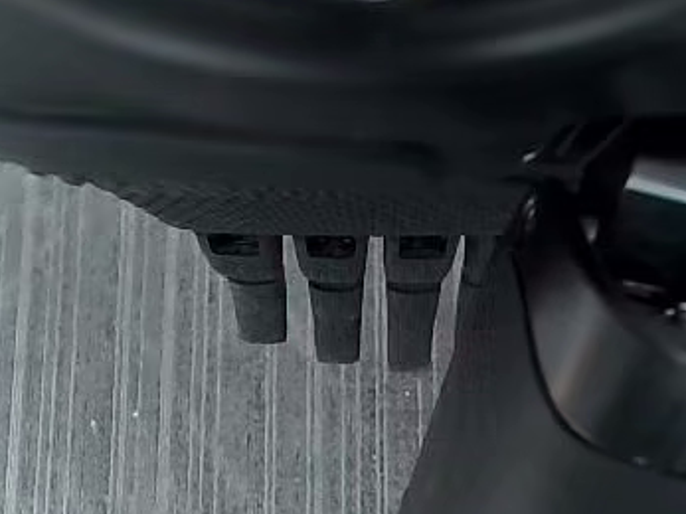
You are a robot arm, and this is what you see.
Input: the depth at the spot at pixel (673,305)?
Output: Approximately 0.057 meters.
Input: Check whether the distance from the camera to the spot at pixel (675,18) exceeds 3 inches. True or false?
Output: false
